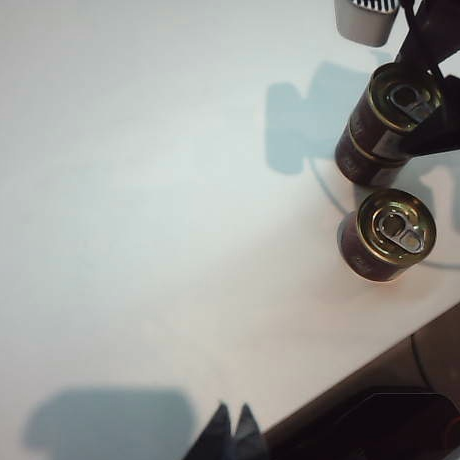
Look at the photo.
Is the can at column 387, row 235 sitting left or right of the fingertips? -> Right.
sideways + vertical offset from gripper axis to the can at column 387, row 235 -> Right: 7.7 centimeters; down: 5.7 centimeters.
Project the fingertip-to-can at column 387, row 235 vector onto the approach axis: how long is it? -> Around 19.0 centimeters.
